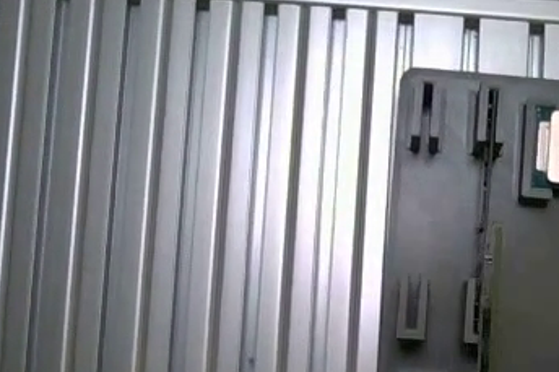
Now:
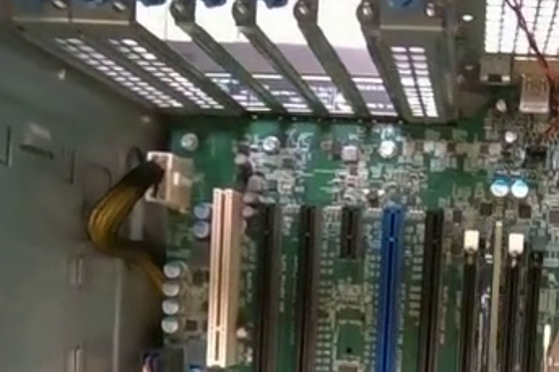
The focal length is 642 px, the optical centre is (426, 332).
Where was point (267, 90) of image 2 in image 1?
out of view
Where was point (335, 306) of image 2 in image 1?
out of view
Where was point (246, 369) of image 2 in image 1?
out of view
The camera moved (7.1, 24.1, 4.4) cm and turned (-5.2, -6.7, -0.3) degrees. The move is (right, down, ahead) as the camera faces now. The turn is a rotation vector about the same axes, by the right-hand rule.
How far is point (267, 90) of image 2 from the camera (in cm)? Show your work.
In image 1: out of view, so can't triangulate
Estimated depth ≈ 27.6 cm
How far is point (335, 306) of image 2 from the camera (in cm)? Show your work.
In image 1: out of view, so can't triangulate
Estimated depth ≈ 31.9 cm
